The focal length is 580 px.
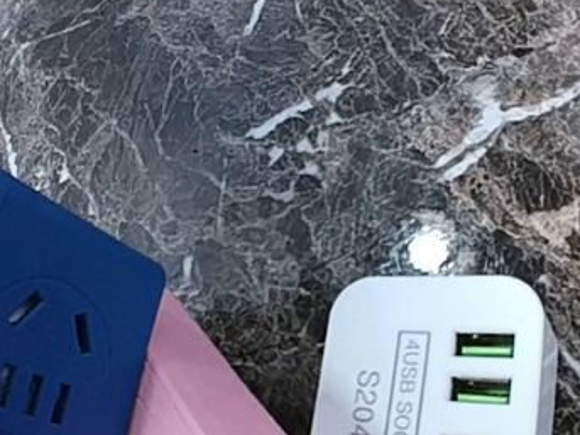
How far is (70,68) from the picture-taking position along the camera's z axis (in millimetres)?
290

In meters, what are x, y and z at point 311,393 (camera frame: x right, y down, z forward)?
(0.006, 0.049, 0.156)

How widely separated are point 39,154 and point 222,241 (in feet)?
0.43

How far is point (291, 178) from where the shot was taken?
7.53 inches

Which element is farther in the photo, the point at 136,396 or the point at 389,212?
the point at 389,212

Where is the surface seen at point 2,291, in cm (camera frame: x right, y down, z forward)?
(-5.1, 1.2, 9.3)

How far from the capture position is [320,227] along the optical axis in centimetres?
17.9

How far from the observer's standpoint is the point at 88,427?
10.8 cm

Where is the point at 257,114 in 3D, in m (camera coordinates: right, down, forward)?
(-0.012, -0.038, 0.212)

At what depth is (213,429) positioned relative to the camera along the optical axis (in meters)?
0.11

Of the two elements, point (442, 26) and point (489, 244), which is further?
point (442, 26)

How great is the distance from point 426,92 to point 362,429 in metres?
0.11

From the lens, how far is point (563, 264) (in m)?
0.14

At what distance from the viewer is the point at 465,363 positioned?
11.1 cm

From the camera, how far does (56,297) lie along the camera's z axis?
103mm

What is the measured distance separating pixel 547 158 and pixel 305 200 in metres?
0.08

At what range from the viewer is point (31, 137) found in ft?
0.91

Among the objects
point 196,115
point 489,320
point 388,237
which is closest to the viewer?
point 489,320

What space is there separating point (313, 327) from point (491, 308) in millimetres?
63

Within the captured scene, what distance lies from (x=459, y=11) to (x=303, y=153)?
3.01 inches

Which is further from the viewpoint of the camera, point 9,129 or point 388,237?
point 9,129

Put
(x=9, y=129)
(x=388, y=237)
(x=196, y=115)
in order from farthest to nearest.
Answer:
(x=9, y=129) > (x=196, y=115) > (x=388, y=237)
